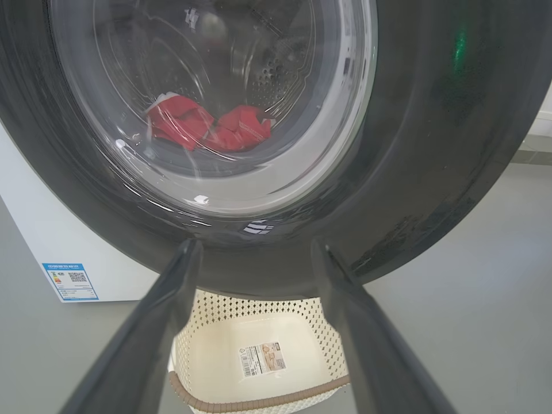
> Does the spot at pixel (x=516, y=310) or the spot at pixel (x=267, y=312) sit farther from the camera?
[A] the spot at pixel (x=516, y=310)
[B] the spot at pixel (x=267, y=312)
A
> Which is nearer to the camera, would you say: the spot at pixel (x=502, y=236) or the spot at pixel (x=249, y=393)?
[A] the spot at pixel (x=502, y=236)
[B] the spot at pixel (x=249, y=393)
B
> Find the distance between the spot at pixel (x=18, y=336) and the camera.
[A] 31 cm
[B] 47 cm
B
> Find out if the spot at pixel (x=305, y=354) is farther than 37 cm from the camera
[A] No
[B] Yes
B
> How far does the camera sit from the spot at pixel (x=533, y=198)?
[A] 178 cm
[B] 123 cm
B
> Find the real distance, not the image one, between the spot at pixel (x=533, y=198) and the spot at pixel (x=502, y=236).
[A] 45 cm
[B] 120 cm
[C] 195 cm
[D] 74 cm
A
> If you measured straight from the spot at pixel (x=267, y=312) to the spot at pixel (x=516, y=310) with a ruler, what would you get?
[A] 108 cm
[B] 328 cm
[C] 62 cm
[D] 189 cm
C
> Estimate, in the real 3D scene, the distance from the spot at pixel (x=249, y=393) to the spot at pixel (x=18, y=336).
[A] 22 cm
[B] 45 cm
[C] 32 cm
B
